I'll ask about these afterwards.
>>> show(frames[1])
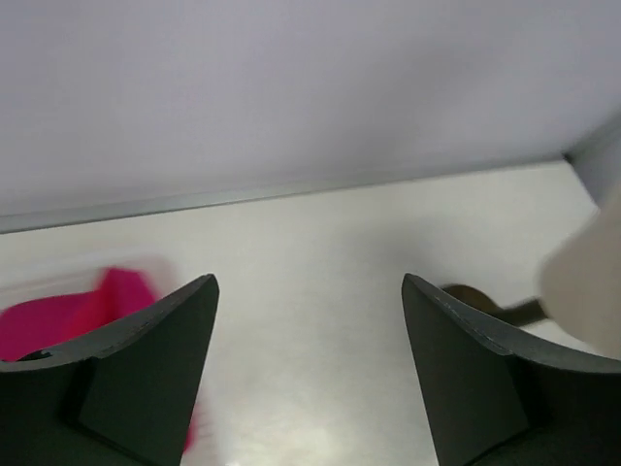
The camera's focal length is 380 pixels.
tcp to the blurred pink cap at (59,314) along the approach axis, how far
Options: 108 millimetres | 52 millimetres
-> 108 millimetres
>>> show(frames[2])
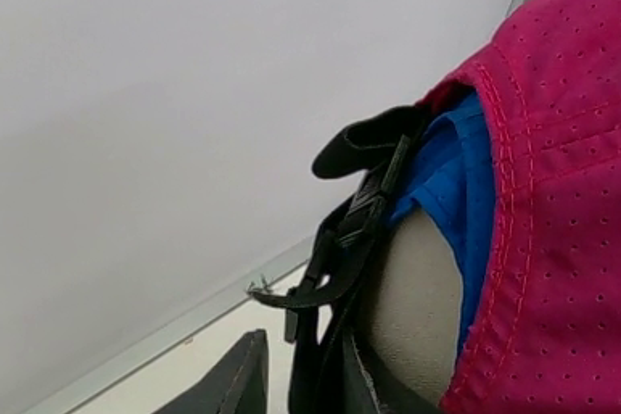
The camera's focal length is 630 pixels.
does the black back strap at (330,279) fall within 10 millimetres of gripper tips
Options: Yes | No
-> No
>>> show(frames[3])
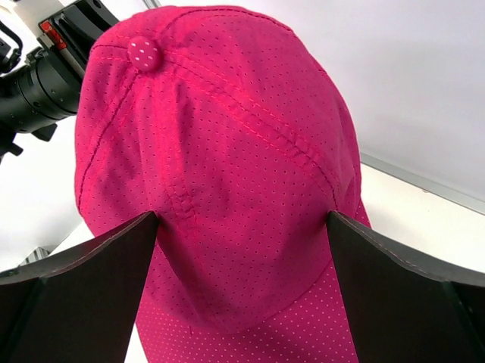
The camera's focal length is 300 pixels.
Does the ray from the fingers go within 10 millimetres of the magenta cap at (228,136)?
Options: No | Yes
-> No
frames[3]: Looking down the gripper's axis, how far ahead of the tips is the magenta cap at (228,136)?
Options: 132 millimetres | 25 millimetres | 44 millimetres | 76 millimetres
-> 25 millimetres
